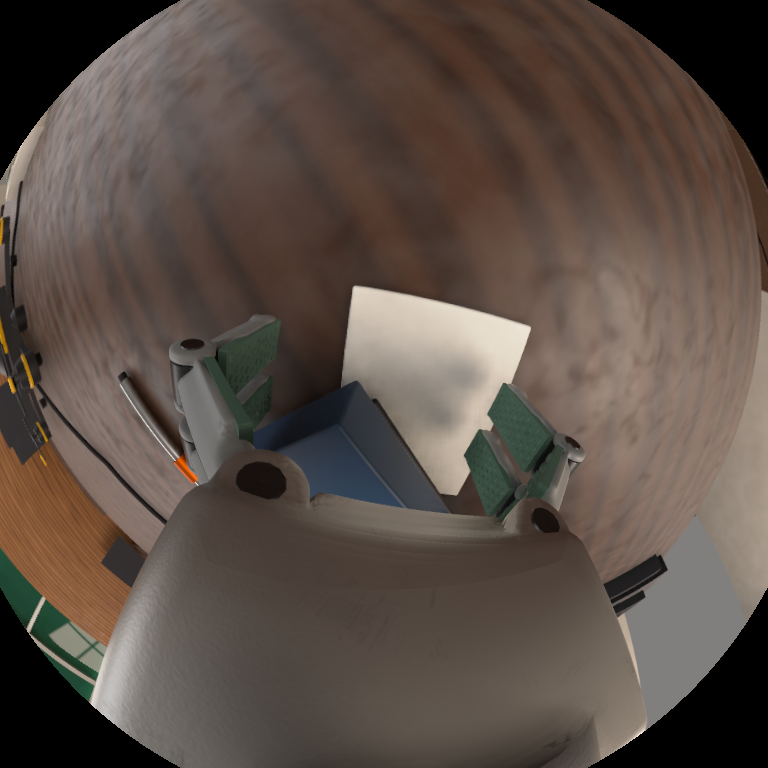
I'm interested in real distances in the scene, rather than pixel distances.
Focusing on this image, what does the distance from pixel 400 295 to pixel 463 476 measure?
0.136 metres

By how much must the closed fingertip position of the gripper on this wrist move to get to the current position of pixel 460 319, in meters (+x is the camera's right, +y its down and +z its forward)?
(0.040, -0.040, 0.001)

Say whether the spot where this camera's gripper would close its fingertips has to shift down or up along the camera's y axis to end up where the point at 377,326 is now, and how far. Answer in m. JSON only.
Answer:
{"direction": "up", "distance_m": 0.037}

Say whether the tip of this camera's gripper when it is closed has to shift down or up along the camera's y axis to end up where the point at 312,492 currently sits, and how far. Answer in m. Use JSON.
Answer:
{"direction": "down", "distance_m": 0.048}

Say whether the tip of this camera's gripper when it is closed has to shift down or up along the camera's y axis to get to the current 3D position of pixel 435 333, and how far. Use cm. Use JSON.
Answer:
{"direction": "up", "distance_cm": 3.3}

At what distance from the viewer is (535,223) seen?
0.338 feet

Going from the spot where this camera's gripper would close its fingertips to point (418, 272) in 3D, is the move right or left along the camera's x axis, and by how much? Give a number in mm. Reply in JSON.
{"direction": "right", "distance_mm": 18}

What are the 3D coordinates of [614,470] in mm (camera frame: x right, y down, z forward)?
(223, 84, 174)

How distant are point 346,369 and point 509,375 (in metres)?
0.096

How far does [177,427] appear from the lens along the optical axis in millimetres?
200

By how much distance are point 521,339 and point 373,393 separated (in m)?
0.092

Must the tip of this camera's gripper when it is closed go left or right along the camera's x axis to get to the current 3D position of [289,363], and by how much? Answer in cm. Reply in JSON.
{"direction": "left", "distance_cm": 5.9}

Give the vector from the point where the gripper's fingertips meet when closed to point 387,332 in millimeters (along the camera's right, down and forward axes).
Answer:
(2, -33, 9)

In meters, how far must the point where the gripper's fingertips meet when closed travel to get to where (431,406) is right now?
0.040

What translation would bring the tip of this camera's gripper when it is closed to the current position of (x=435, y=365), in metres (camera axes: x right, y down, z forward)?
(0.029, -0.016, 0.014)

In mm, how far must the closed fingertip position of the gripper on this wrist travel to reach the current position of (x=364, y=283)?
59

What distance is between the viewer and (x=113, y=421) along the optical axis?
225mm

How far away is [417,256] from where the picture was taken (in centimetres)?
12.0

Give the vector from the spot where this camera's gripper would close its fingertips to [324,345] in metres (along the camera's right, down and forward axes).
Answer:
(-0.034, -0.028, 0.019)

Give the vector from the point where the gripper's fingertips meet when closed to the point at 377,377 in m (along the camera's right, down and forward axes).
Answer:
(-0.004, -0.010, 0.021)
